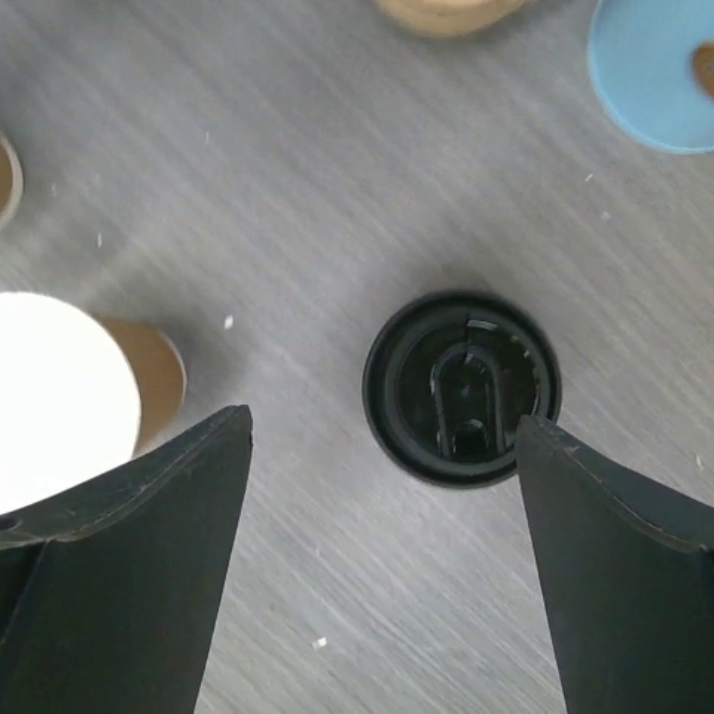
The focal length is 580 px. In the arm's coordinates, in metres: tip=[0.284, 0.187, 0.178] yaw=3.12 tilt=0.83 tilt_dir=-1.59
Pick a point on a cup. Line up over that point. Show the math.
Cup: at (689, 75)
Spot straight below the gripper: (384, 388)
Gap right in the picture: about 0.121 m
Gap up in the picture: about 0.128 m
Picture right, in the arm's axes = (cos(yaw), sin(yaw)) = (cos(3.12), sin(3.12)) = (-1.000, 0.022)
Picture up, in the arm's axes = (-sin(yaw), cos(yaw)) = (-0.022, -1.000)
Move = gap right * picture right + gap up * picture up = 0.121 * (-1.000, 0.022) + 0.128 * (-0.022, -1.000) = (-0.124, -0.125) m
Target = tip + move = (0.284, 0.187) + (-0.124, -0.125) = (0.160, 0.062) m
Length of the move = sqrt((-0.124)^2 + (-0.125)^2) = 0.176 m
Lined up already (within 0.02 m)? 0.176 >= 0.02, so no
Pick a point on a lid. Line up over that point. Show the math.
Lid: at (460, 365)
Spot straight below the gripper: (384, 388)
Gap right in the picture: about 0.032 m
Gap up in the picture: about 0.010 m
Picture right, in the arm's axes = (cos(yaw), sin(yaw)) = (cos(3.12), sin(3.12)) = (-1.000, 0.022)
Picture up, in the arm's axes = (-sin(yaw), cos(yaw)) = (-0.022, -1.000)
Move = gap right * picture right + gap up * picture up = 0.032 * (-1.000, 0.022) + 0.010 * (-0.022, -1.000) = (-0.032, -0.009) m
Target = tip + move = (0.284, 0.187) + (-0.032, -0.009) = (0.252, 0.178) m
Length of the move = sqrt((-0.032)^2 + (-0.009)^2) = 0.033 m
Lined up already (within 0.02 m)? 0.033 >= 0.02, so no
